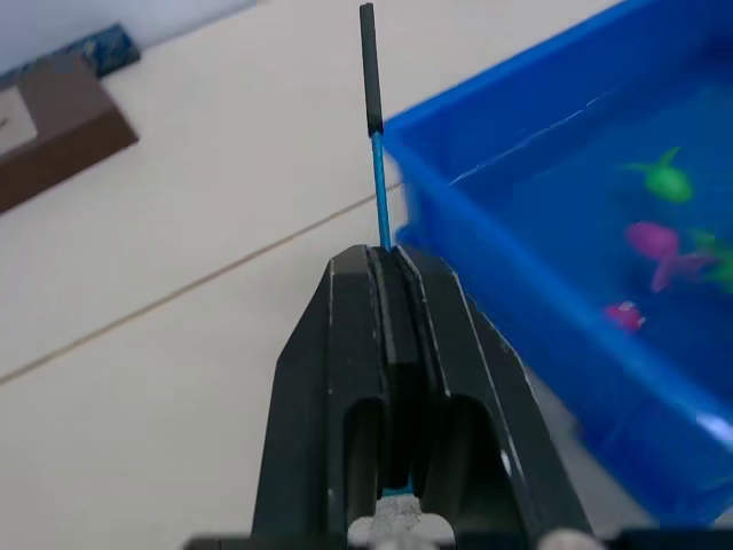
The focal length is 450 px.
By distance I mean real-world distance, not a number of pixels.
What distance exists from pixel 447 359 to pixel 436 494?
0.069 ft

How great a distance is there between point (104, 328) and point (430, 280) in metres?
0.287

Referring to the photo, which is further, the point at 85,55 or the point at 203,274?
the point at 85,55

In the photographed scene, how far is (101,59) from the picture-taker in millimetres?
496

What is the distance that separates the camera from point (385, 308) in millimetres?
68

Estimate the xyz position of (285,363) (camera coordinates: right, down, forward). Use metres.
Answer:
(-0.011, 0.013, 0.063)

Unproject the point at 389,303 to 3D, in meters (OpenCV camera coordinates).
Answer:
(0.004, 0.005, 0.069)

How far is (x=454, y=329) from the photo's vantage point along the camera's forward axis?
0.064 metres

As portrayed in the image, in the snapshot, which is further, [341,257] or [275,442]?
[341,257]

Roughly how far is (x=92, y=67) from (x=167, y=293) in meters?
0.356

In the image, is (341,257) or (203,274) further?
(203,274)

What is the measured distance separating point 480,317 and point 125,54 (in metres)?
0.582

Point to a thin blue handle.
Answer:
(376,172)

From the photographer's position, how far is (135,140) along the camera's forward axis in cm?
42.1

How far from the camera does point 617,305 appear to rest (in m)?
0.202

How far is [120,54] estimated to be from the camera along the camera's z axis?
0.502m

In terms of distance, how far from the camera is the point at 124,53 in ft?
1.650

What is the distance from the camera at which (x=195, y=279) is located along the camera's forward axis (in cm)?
30.2
